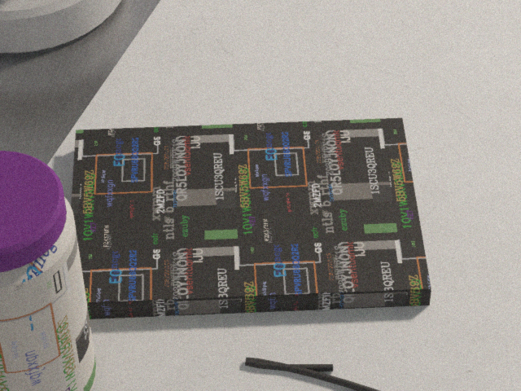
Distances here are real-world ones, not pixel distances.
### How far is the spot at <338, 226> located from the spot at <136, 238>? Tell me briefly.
Roughly 0.112 metres in a straight line.

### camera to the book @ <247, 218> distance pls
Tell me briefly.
I'd say 0.791 metres.

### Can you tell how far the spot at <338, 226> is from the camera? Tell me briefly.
The spot at <338, 226> sits about 0.787 metres away.

